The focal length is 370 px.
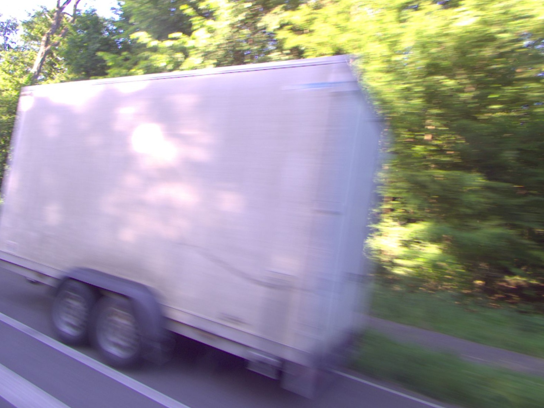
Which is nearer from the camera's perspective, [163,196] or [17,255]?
[163,196]

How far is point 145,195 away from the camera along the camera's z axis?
3.63 m

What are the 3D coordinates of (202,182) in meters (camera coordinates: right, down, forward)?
(-0.65, -0.20, 3.34)

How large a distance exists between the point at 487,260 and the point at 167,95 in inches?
389

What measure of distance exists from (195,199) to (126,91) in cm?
160

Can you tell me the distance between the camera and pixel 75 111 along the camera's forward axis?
4.32 metres

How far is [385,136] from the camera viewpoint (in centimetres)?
429

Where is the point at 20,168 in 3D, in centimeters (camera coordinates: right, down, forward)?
(-336, -46, 466)

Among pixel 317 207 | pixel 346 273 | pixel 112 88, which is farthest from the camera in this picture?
pixel 112 88

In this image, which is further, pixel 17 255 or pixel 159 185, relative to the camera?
pixel 17 255

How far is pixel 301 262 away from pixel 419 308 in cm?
687

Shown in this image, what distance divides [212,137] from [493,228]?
742 cm

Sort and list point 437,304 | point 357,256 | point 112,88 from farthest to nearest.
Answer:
point 437,304 → point 112,88 → point 357,256

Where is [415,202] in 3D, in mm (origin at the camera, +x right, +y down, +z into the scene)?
(3314, -37, 8765)

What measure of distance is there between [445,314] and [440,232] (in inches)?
72.1

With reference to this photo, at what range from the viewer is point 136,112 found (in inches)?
152

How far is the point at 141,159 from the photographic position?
12.2 ft

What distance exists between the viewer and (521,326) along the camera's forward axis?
765 centimetres

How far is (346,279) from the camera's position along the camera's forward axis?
3369 mm

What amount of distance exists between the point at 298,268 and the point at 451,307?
23.7 feet

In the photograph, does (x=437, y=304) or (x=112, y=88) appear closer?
(x=112, y=88)

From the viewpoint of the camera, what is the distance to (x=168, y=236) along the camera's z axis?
11.2 ft

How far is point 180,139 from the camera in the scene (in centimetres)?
354
